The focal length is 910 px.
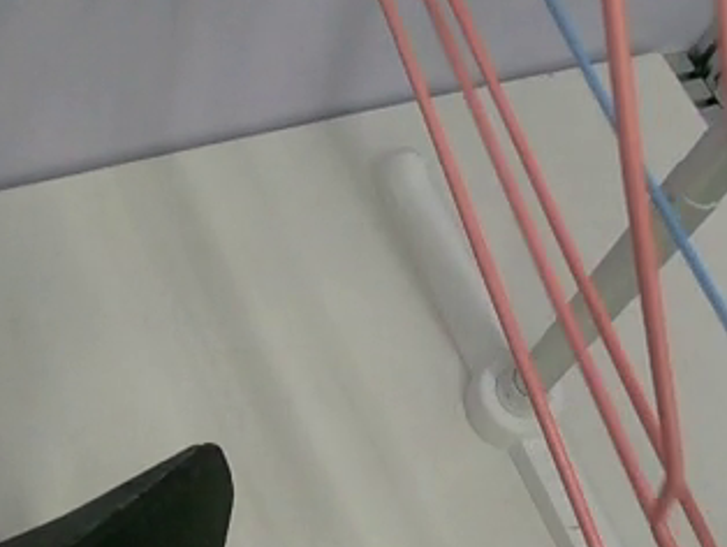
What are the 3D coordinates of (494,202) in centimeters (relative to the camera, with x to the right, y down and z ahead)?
(9.4, -5.0, 64.8)

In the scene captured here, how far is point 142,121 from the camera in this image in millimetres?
580

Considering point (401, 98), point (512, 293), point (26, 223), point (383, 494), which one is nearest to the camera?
point (383, 494)

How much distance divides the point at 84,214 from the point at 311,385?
17.0 cm

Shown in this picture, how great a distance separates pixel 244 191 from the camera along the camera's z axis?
60.9 cm

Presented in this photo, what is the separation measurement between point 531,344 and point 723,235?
8.12 inches

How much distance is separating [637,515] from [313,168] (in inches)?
12.38

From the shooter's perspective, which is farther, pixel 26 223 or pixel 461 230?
pixel 461 230

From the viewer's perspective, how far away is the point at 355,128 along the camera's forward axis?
2.145 feet

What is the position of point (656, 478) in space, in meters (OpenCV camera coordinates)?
(0.191, 0.134, 0.563)

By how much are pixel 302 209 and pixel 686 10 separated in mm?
375

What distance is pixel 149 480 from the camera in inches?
5.06

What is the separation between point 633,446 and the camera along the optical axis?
22.46 inches

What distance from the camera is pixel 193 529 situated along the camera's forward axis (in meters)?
0.13

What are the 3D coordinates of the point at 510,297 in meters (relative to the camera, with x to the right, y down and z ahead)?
(0.100, 0.016, 0.610)

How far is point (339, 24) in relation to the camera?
0.57 meters

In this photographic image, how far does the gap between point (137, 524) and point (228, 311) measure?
0.45 metres

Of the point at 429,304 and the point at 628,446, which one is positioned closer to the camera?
the point at 628,446

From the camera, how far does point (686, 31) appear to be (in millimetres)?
768

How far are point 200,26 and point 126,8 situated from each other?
0.147 ft

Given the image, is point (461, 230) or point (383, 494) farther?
point (461, 230)

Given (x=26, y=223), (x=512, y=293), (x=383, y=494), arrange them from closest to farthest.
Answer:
(x=383, y=494)
(x=26, y=223)
(x=512, y=293)

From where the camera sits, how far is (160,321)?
0.55 meters
